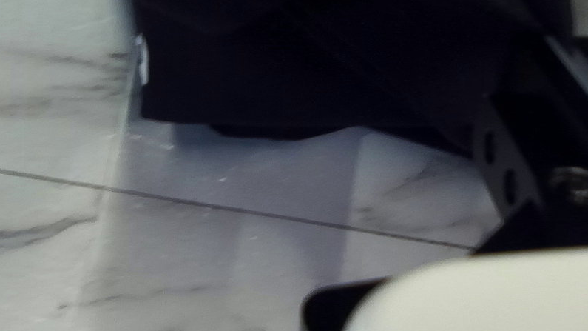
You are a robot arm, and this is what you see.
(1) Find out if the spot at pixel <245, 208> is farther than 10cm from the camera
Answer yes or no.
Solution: yes
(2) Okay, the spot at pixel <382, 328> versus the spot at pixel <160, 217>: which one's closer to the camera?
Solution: Between the spot at pixel <382, 328> and the spot at pixel <160, 217>, the lens is nearest to the spot at pixel <382, 328>.
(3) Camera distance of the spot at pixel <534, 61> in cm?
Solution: Seen from the camera, the spot at pixel <534, 61> lies at a depth of 14.0cm.
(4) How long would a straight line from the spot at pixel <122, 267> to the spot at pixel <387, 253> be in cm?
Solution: The direct distance between the spot at pixel <122, 267> and the spot at pixel <387, 253> works out to 13.8cm.
